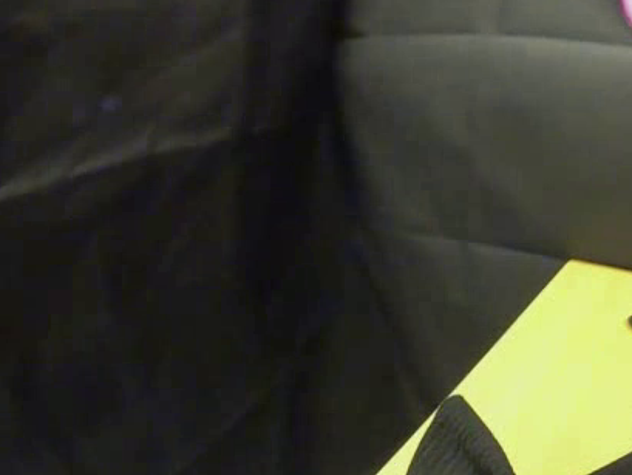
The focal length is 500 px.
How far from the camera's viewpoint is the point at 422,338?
2.839ft

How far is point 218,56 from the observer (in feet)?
1.754

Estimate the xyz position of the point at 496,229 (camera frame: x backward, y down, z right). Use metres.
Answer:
(-0.694, -0.016, 0.267)

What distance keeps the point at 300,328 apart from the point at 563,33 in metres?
0.611

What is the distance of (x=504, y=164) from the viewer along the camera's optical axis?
0.658 m

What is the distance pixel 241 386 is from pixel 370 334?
334 millimetres

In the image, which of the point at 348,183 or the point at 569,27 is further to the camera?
the point at 348,183

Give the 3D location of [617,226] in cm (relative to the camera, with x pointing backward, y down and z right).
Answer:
(-56.5, -2.7, 39.7)

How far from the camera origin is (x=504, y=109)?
63.8 cm

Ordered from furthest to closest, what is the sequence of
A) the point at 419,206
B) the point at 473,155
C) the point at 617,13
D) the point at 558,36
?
the point at 419,206
the point at 473,155
the point at 558,36
the point at 617,13

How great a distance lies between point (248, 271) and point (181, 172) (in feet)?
0.596

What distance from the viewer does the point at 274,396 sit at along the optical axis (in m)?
0.685

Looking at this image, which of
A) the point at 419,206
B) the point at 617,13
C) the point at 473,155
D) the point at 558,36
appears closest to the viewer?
the point at 617,13

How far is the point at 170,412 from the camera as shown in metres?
0.529

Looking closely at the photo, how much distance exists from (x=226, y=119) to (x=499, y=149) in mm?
380

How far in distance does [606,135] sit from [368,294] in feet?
1.704

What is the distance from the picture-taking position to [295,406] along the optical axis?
2.378 ft

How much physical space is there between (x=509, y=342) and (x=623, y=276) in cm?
24.5

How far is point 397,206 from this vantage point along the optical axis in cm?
80.7

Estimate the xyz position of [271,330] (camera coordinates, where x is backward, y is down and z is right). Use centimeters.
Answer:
(-68.1, 14.2, -6.7)

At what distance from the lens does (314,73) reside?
732 millimetres

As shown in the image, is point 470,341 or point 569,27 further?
point 470,341

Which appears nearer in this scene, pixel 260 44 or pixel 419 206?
pixel 260 44
